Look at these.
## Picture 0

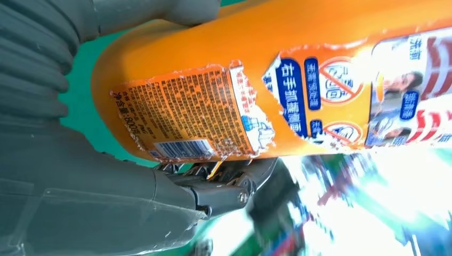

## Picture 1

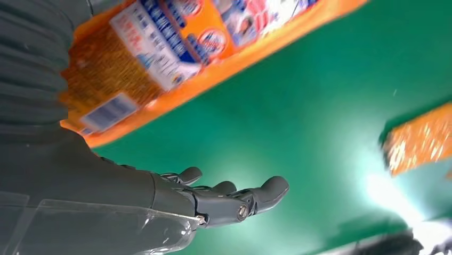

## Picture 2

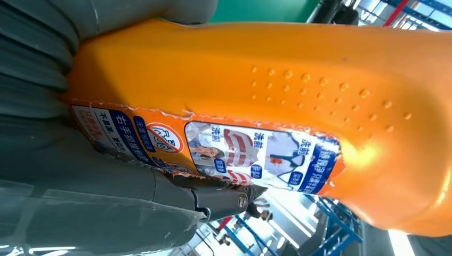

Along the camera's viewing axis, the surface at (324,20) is 759 mm out.
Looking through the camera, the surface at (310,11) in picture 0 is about 90 mm away.
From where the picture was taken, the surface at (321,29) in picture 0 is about 89 mm away.
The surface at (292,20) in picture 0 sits 90 mm from the camera.
